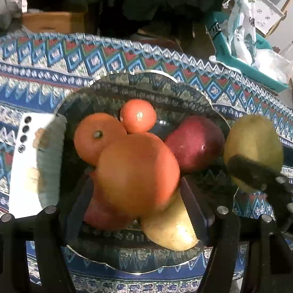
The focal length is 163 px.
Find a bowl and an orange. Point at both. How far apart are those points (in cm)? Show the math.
Bowl: pixel (150, 83), depth ≈ 21.3 cm
Orange: pixel (137, 173), depth ≈ 9.7 cm
Difference across the image ≈ 9.5 cm
Depth difference = 21.3 - 9.7 = 11.6 cm
Total distance = sqrt(difference across the image^2 + depth difference^2) = sqrt(9.5^2 + 11.6^2) = 15.0 cm
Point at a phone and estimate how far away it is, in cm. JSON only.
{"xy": [24, 165], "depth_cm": 17.7}
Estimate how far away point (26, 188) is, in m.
0.168
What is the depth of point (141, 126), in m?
0.192
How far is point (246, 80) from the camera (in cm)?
27.8
